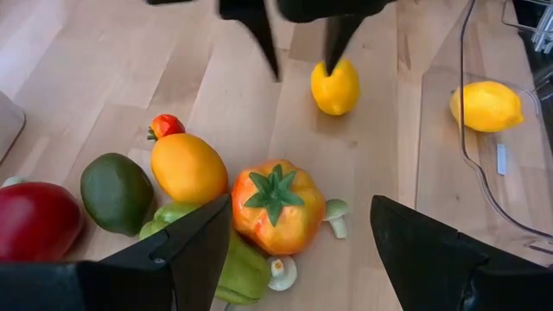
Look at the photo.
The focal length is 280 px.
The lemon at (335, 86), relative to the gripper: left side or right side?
For the lemon at (335, 86), it's right.

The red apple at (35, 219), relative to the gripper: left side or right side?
For the red apple at (35, 219), it's left.

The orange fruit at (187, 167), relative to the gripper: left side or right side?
For the orange fruit at (187, 167), it's left.

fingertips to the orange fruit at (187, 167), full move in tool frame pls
The hand-frame displacement from the fingertips to the orange fruit at (187, 167) is 85 millimeters to the left, 30 millimeters down and 117 millimeters forward.

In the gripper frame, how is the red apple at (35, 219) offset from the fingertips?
In the gripper's frame, the offset from the fingertips to the red apple at (35, 219) is 193 millimeters to the left, 59 millimeters down and 82 millimeters forward.

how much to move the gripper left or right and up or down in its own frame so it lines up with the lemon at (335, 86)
Aligning the claw with the lemon at (335, 86) in the end effector's frame takes 47 millimeters to the right and 26 millimeters up.

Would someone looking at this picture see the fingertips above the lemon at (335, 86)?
No.

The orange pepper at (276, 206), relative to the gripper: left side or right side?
For the orange pepper at (276, 206), it's left.

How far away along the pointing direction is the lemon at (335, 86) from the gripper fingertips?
Around 198 millimeters to go.

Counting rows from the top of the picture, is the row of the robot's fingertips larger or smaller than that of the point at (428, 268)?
The row number is smaller for the robot's fingertips.

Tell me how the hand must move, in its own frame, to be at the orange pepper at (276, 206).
The gripper should go 12 millimeters to the left, 52 millimeters down and 92 millimeters forward.

